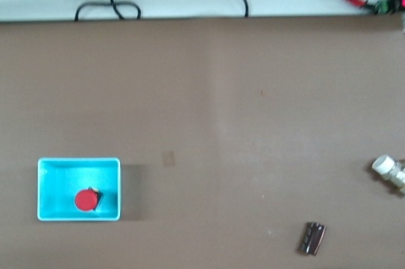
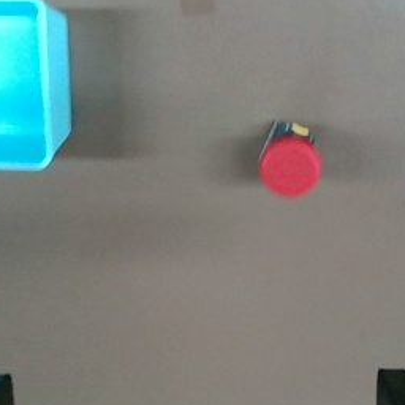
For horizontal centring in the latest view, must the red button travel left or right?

Left

